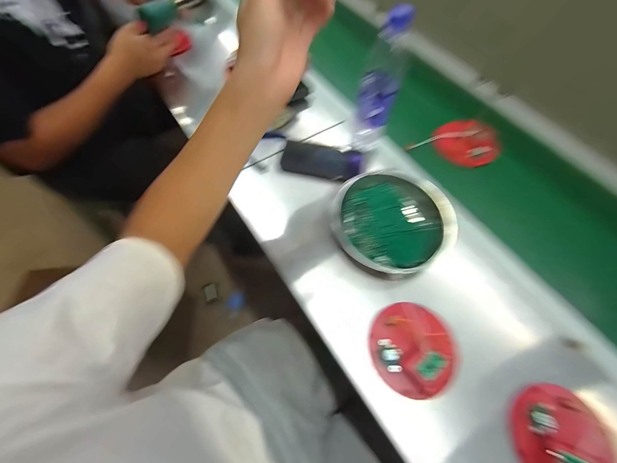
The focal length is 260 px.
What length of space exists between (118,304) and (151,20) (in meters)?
0.60

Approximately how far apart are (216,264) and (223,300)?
159 millimetres

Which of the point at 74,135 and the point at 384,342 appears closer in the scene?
the point at 384,342

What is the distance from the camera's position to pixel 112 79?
0.57m

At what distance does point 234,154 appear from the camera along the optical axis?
308 millimetres

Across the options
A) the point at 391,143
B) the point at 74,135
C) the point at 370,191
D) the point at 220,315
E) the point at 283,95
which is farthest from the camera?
the point at 220,315

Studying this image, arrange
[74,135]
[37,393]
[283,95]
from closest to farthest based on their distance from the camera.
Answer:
1. [37,393]
2. [283,95]
3. [74,135]

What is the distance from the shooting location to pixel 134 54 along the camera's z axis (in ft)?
1.86

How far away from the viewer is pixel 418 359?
13.66 inches

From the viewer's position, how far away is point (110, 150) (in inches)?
27.97

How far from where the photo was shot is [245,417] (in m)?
0.36

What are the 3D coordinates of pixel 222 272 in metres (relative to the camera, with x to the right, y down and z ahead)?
(-0.383, 0.182, 1.155)

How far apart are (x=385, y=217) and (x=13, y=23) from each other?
0.77 metres

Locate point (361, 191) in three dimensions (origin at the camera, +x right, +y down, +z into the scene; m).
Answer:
(0.096, -0.072, 0.472)

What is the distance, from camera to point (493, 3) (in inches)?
18.24

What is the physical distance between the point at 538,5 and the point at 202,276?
1.26 metres

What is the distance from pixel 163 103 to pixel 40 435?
764mm

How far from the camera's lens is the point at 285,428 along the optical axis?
16.56 inches

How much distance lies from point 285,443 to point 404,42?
0.73 m

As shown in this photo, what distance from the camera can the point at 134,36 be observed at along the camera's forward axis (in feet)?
1.81

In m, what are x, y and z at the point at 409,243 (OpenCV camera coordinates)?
(0.167, 0.019, 0.432)

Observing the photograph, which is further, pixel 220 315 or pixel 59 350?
pixel 220 315

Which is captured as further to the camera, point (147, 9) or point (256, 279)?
point (256, 279)
